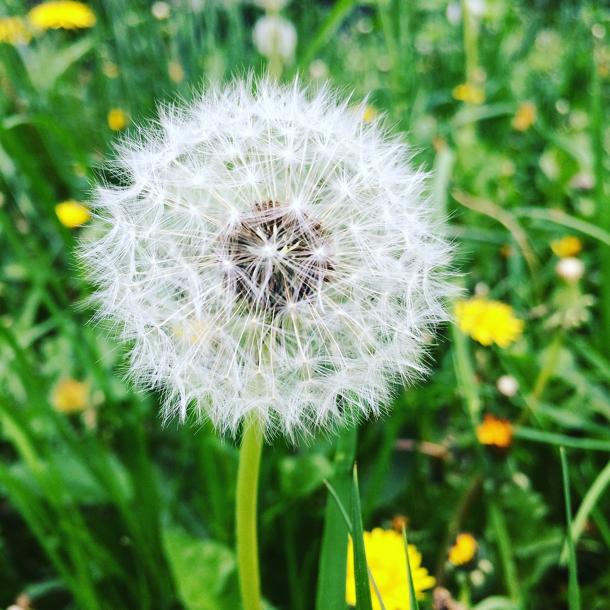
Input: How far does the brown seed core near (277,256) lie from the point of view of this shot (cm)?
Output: 10.8 centimeters.
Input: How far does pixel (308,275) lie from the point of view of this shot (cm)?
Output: 10.9 centimeters.
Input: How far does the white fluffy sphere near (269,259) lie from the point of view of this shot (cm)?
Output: 10.7 centimeters.
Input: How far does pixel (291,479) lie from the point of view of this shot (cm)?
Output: 14.5 centimeters.
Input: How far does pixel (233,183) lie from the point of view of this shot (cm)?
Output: 11.8 centimeters.
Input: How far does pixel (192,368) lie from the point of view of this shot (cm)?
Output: 10.6 centimeters.
